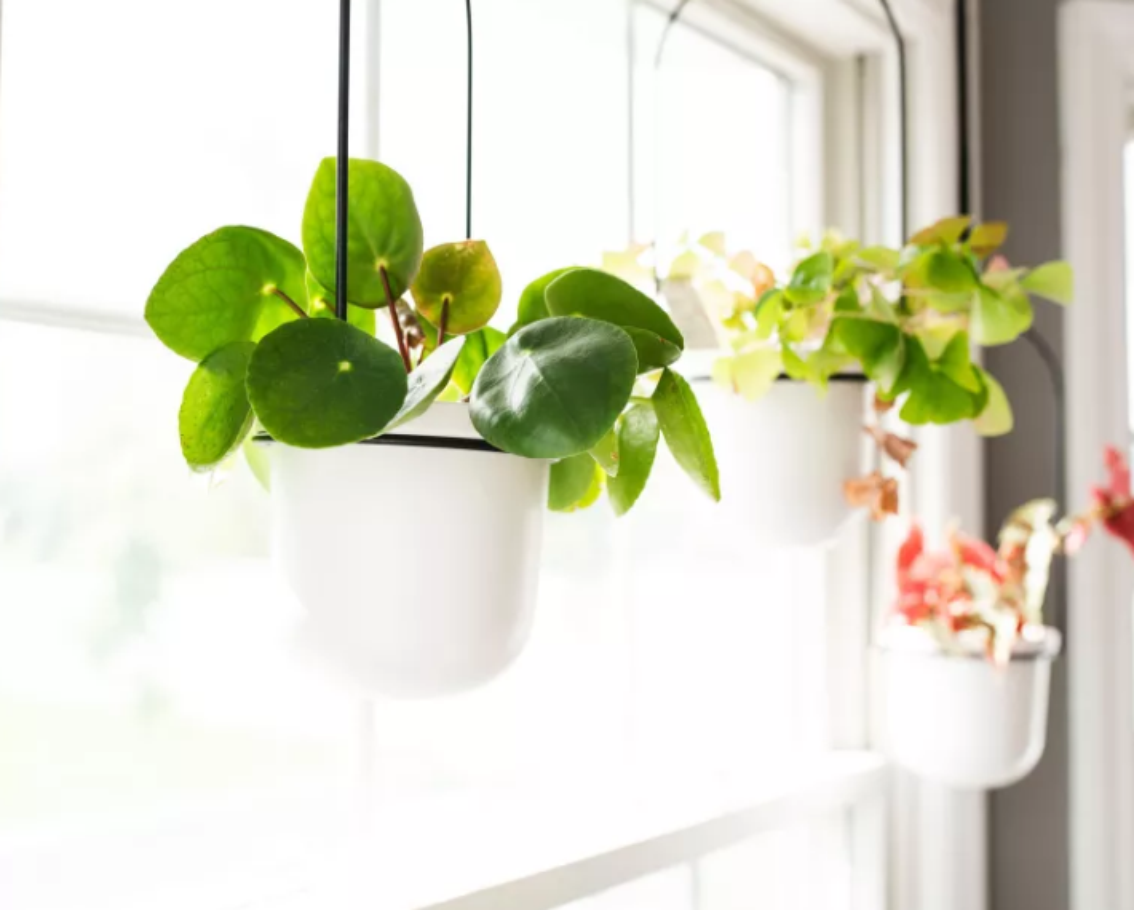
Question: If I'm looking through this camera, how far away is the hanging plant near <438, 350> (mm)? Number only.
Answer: 840

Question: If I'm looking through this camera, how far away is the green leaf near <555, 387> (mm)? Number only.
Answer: 793

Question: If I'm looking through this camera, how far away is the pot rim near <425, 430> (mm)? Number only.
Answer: 844

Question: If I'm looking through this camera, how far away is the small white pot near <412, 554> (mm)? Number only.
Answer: 853

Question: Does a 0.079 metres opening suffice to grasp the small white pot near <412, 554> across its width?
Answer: No.

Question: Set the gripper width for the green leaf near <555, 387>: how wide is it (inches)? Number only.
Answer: 3.3

